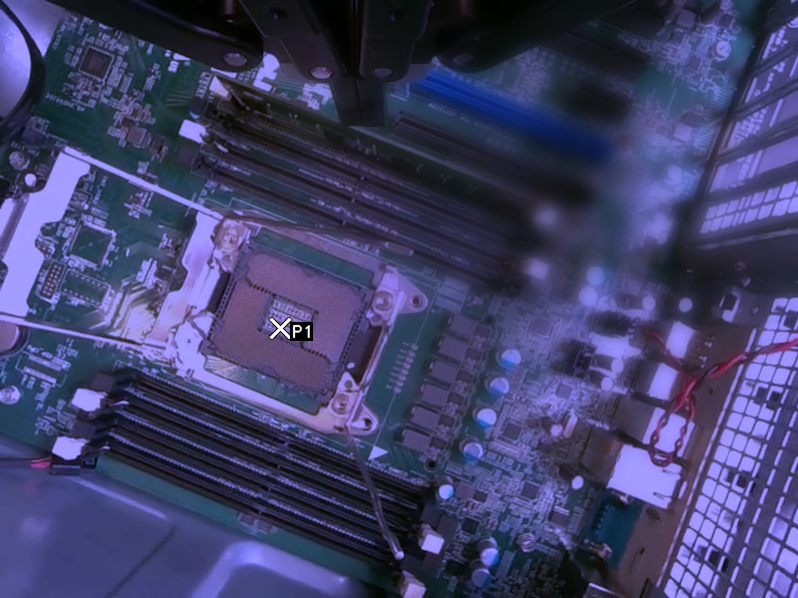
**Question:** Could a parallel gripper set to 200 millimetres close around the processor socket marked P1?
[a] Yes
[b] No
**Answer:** a

